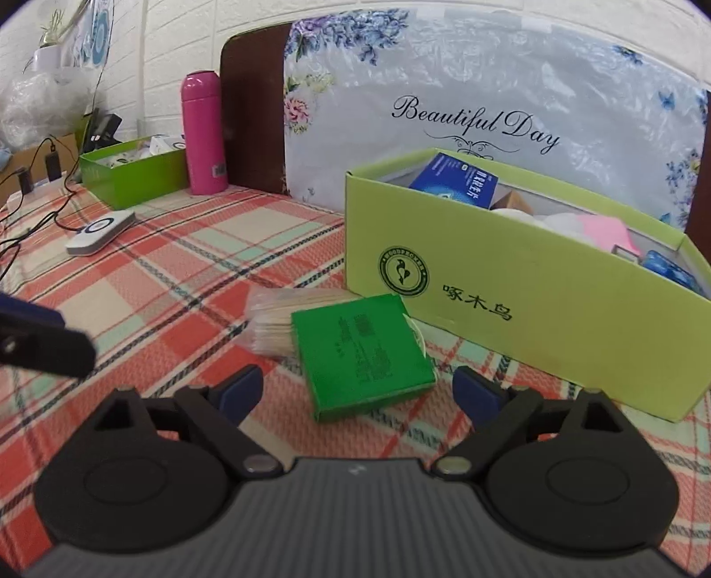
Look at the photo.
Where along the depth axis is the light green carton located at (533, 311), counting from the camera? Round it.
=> Its depth is about 0.17 m.
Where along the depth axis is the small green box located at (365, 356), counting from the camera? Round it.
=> Its depth is about 0.16 m.
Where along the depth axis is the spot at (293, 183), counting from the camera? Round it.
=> Its depth is about 0.43 m.
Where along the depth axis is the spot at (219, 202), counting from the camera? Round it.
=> Its depth is about 0.41 m.
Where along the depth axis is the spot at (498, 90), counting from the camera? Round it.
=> Its depth is about 0.25 m.
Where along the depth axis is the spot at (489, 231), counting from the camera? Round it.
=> Its depth is about 0.16 m.
